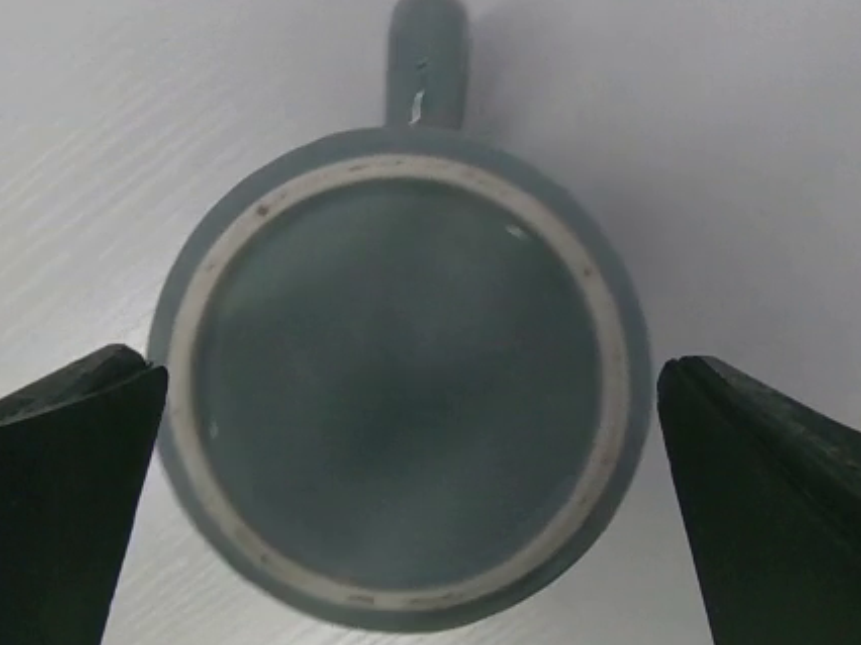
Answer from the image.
Input: Planning a pinch grasp: is the round grey mug @ [397, 330] narrower than the 48 millimetres finger gap? Format: JSON
Output: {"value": false}
Input: depth of the round grey mug @ [397, 330]
I need it in mm. Roughly is fine. Format: JSON
Output: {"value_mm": 174}
